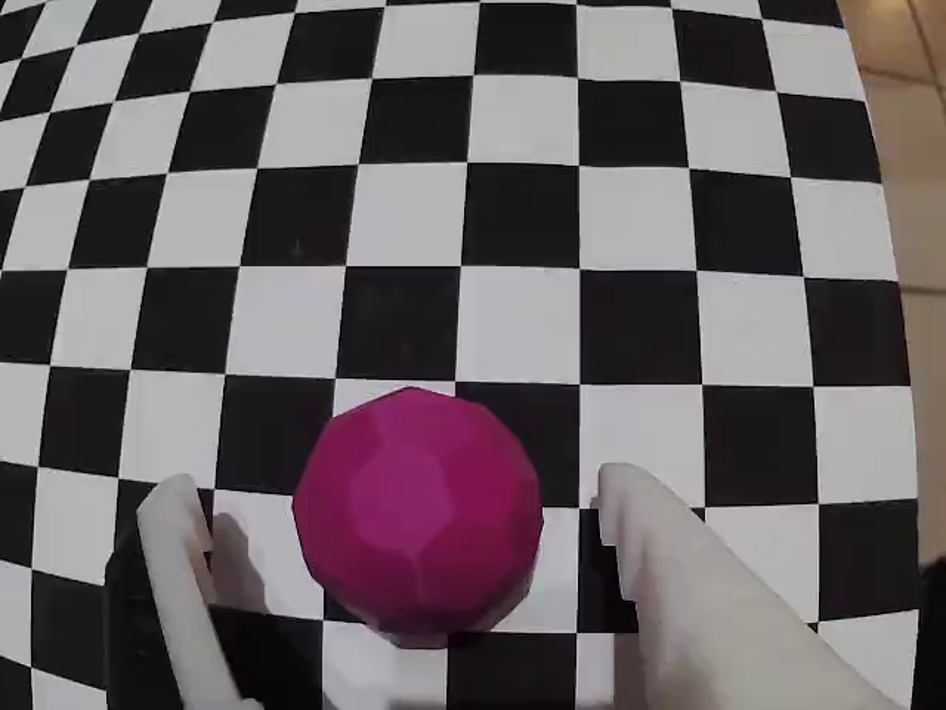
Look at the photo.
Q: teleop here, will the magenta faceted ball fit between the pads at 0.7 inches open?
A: No
